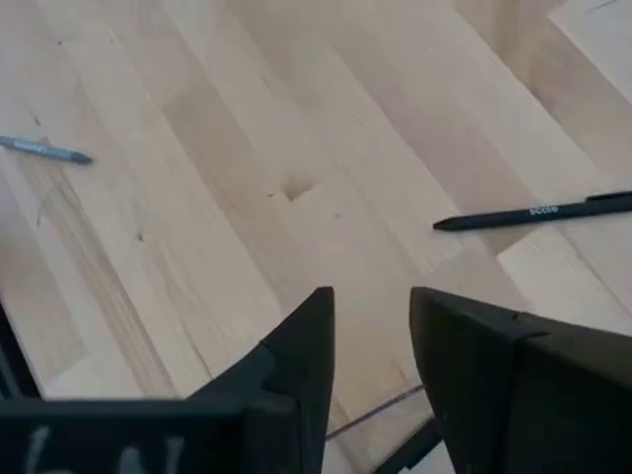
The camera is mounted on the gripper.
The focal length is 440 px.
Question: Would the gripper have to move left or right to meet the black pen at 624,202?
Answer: Easy: right.

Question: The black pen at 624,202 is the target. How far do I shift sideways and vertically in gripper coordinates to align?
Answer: Go 17.3cm to the right and 2.2cm down.

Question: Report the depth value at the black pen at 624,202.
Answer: 28.0cm.

